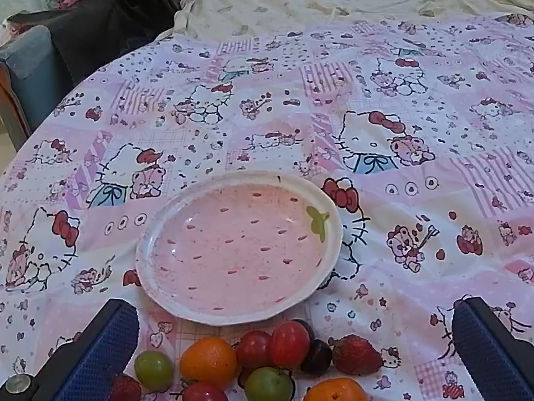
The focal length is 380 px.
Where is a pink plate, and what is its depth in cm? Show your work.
Location: (239, 247)
Opposite edges: (135, 256), (342, 238)
Span in pixels = √((342 − 135)² + (256 − 238)²) = 208 px
Physical span ≈ 19.7 cm
Distance = focal length × physical span ÷ span in pixels = 380 × 19.7 ÷ 208 = 36.0 cm
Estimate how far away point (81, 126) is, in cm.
53.0
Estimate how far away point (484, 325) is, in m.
0.091
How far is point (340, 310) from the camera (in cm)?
30.1
